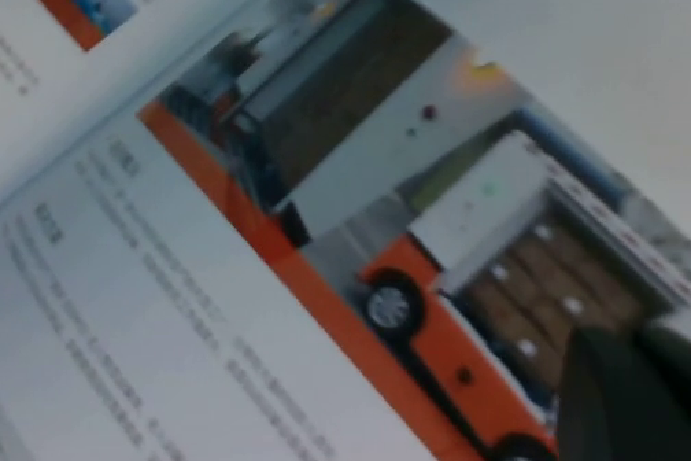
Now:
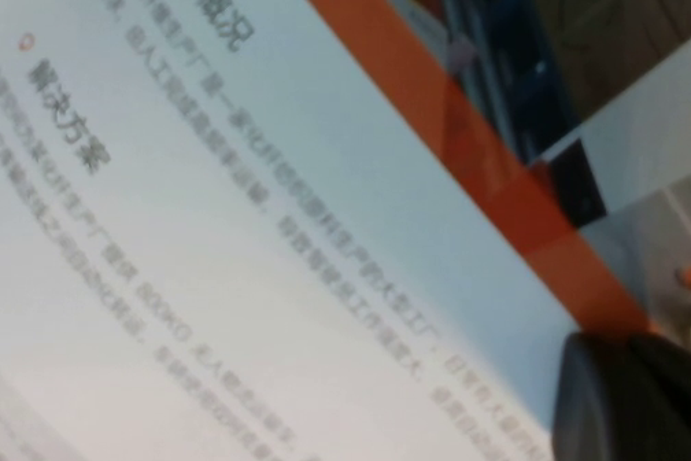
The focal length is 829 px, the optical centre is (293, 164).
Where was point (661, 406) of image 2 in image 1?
on the gripper
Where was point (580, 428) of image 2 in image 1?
on the gripper
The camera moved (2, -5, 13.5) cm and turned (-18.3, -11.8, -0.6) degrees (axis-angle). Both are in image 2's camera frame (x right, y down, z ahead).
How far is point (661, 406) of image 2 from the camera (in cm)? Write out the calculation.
Match in image 1: it moves with the camera, so can't triangulate
Depth by eye ≈ 9.1 cm
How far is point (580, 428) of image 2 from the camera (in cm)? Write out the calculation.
Match in image 1: it moves with the camera, so can't triangulate
Depth by eye ≈ 10.7 cm
